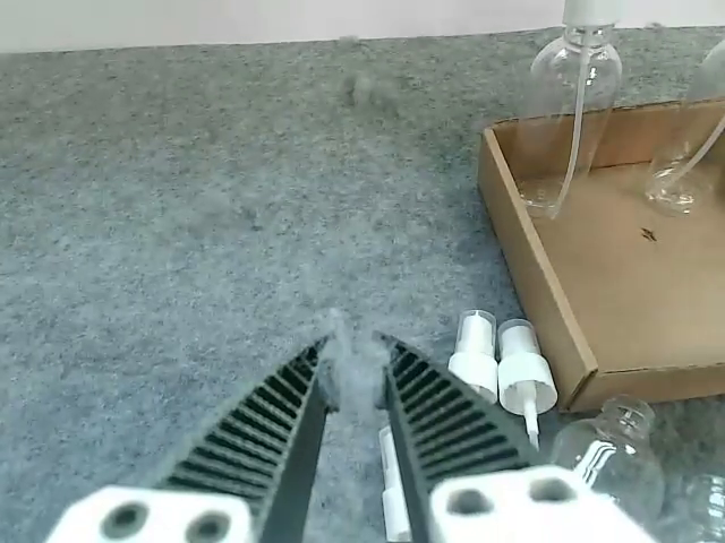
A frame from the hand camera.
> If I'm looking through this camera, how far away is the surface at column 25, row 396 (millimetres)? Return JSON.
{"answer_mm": 247}
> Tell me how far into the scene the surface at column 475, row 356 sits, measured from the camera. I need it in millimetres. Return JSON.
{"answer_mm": 226}
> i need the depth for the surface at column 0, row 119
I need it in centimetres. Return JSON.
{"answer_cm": 37.9}
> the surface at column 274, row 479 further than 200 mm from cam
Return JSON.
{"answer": false}
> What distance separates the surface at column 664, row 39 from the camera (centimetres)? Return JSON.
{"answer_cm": 39.5}
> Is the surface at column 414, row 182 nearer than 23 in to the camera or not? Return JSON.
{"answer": true}
